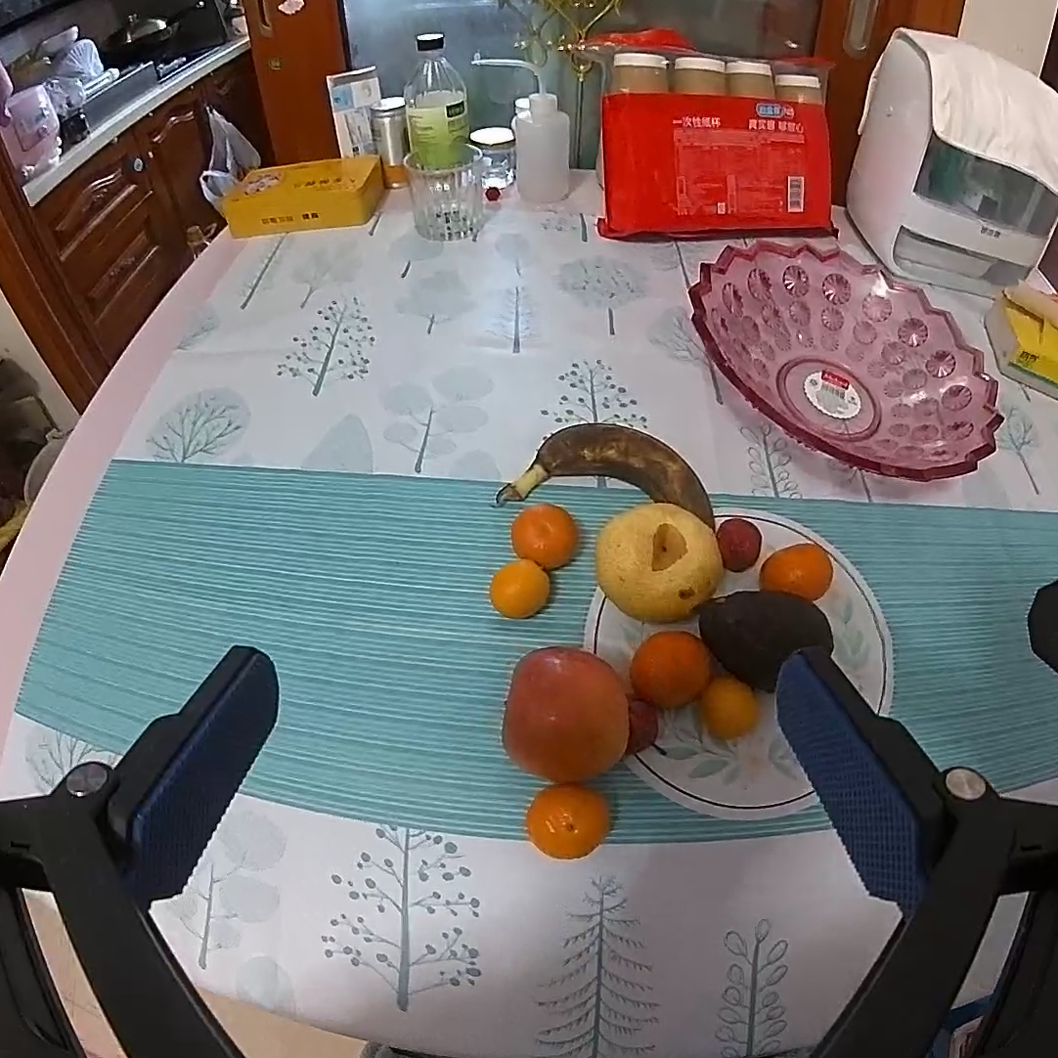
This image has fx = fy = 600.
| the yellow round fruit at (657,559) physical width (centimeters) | 7.1 |
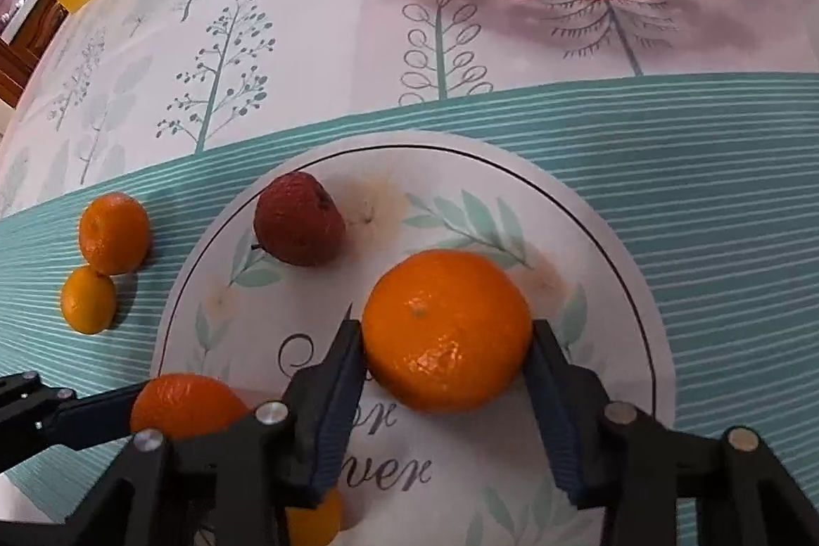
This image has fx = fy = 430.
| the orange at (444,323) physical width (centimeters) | 4.3 |
